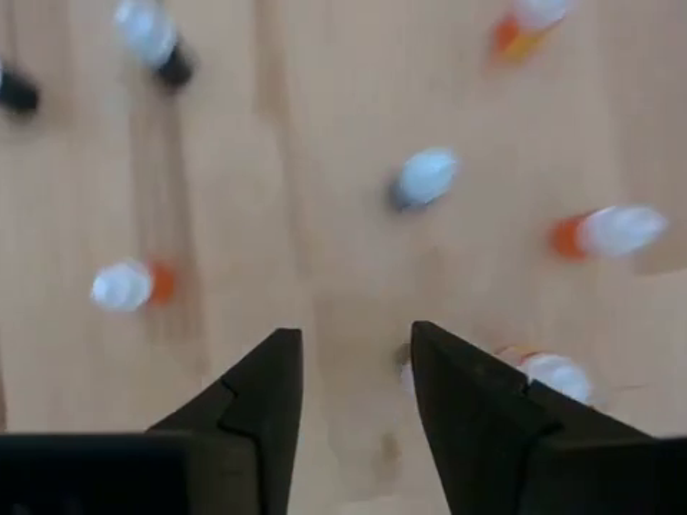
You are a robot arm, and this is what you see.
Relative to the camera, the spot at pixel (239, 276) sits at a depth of 19.6 cm.
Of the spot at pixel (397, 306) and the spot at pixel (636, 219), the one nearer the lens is the spot at pixel (636, 219).
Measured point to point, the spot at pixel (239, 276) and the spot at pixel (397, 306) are 6.8 cm apart.
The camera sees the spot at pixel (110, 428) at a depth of 19.1 cm.
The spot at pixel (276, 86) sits 19.9 cm from the camera.
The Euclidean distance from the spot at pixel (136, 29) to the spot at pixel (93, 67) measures 5.2 cm.
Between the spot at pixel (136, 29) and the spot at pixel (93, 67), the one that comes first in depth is the spot at pixel (136, 29).
